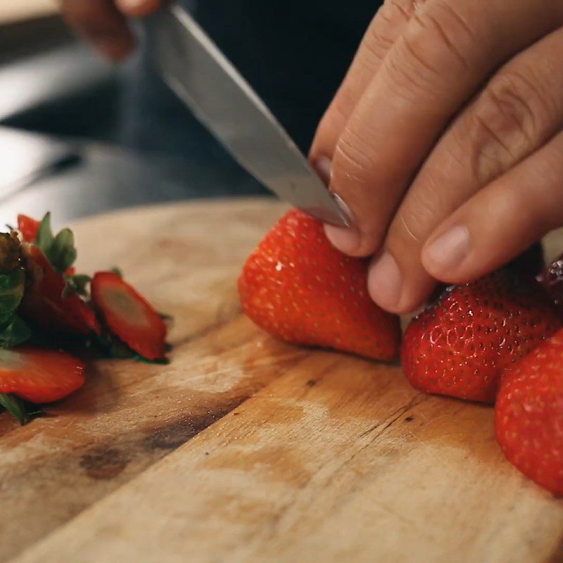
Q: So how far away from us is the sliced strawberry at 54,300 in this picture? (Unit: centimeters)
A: 33
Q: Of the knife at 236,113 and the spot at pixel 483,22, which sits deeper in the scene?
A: knife at 236,113
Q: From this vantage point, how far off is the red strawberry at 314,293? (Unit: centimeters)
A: 33
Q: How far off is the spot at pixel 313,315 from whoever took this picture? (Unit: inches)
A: 13
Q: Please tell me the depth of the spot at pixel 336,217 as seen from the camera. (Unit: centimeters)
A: 32
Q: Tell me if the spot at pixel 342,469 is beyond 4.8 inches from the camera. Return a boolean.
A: True
